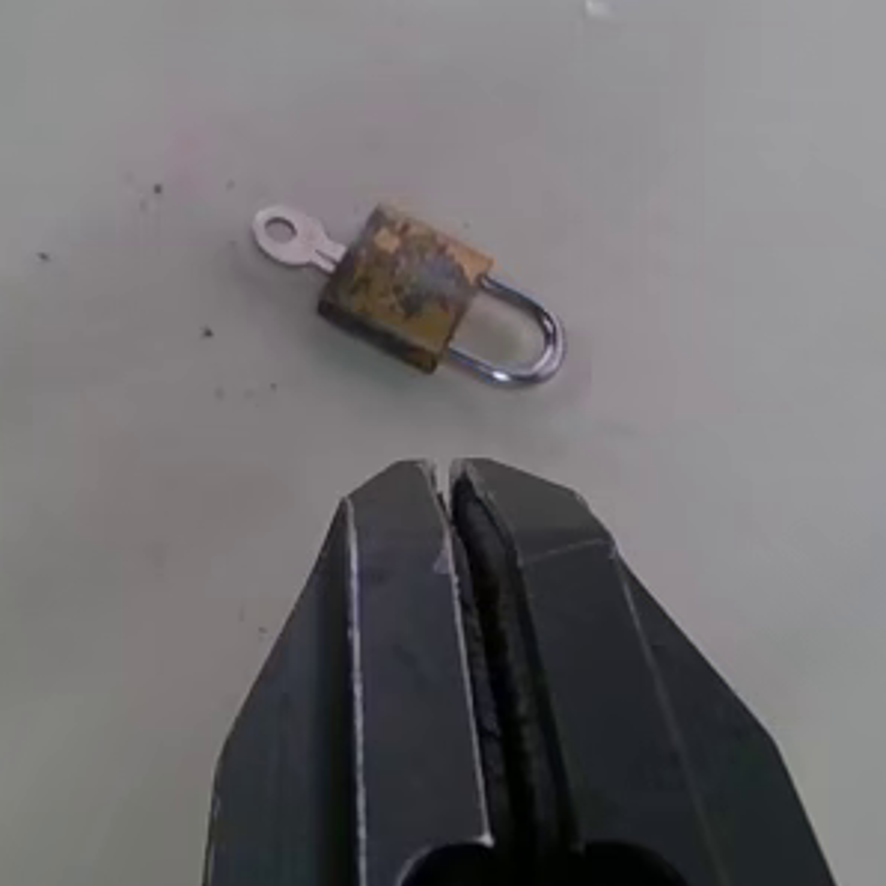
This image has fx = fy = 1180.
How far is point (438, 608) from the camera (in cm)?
7.1
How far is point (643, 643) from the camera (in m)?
0.07
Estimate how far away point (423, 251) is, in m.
0.20
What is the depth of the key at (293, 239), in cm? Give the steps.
Physical size: about 1.6 cm
Edges: (257, 215), (334, 266)
Size in pixels = sqrt((334 - 257)^2 + (266 - 215)^2) = 92 px
Distance from the camera = focal length * physical size / size in pixels = 1180 * 1.6 / 92 = 20.5 cm
